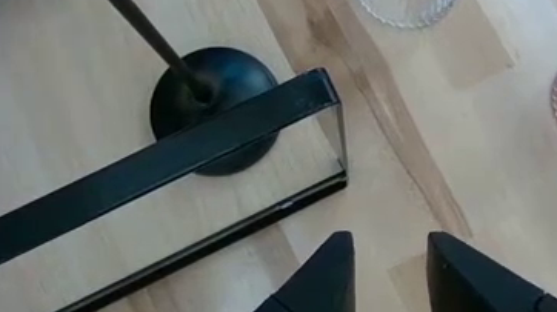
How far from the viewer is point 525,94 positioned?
30.1cm

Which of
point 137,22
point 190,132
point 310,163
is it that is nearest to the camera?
point 190,132

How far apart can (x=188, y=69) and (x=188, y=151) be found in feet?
0.326

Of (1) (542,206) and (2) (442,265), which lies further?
(1) (542,206)

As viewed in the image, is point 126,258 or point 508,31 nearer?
point 126,258

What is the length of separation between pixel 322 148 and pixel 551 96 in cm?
15.4

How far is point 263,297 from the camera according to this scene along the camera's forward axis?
0.977 feet

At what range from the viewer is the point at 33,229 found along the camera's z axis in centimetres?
13.0

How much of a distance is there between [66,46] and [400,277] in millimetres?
227

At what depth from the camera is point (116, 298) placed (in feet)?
1.004

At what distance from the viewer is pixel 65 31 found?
299 mm

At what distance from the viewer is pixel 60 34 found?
0.979ft

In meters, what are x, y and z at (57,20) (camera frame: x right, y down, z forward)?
(-0.120, -0.074, 0.301)

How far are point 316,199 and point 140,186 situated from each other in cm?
18.2

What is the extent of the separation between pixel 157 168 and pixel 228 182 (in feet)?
0.453

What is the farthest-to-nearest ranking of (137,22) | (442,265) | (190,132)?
(137,22)
(190,132)
(442,265)

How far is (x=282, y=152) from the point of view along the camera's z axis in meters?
0.266

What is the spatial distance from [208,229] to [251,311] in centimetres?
6.6

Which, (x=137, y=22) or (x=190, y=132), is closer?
(x=190, y=132)

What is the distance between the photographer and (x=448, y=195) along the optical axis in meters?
0.294

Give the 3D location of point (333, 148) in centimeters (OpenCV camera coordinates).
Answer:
(2.9, -0.4, 26.4)

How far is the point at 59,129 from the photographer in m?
0.287

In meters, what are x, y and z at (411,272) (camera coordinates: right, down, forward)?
(0.078, 0.069, 0.288)
